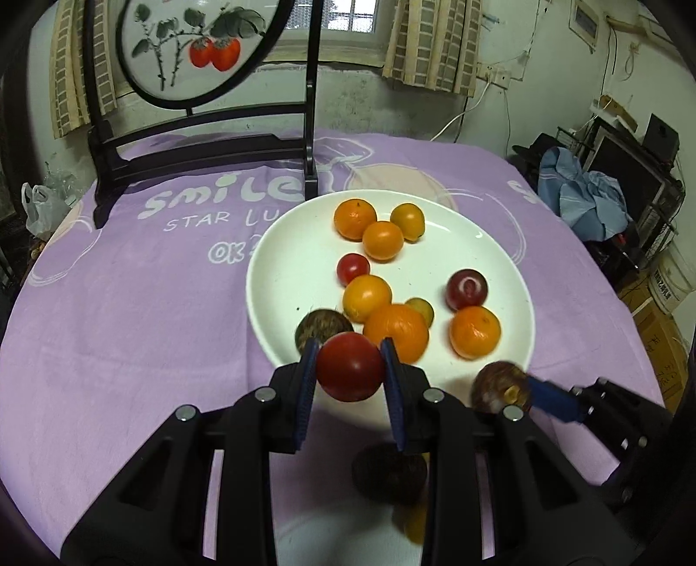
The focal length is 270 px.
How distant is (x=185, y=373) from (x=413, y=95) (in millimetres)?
1073

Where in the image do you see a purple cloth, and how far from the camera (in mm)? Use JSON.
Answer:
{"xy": [131, 296], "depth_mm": 199}

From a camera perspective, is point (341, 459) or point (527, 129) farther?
point (527, 129)

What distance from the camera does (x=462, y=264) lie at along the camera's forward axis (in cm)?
27.2

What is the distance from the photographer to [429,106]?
86.3 cm

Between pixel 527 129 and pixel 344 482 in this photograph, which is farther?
pixel 527 129

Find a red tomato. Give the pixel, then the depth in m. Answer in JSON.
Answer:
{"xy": [350, 366], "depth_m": 0.102}

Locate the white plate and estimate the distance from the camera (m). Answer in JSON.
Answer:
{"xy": [283, 279], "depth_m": 0.226}

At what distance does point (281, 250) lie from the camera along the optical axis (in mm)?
237

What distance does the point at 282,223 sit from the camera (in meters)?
0.244

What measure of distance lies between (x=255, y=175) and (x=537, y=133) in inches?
53.42

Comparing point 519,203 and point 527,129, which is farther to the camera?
point 527,129

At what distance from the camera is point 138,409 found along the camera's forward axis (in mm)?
137

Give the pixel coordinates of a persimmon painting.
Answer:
(192, 48)

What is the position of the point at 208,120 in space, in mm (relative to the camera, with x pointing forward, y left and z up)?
(281, 188, 211)

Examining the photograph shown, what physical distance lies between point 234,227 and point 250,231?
0.021 meters

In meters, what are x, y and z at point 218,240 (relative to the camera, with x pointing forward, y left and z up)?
(0.258, 0.137, 0.039)

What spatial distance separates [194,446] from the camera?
0.054 meters

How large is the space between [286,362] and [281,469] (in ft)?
0.243

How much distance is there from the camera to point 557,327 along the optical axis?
0.223 m

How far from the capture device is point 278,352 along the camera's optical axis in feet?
0.533
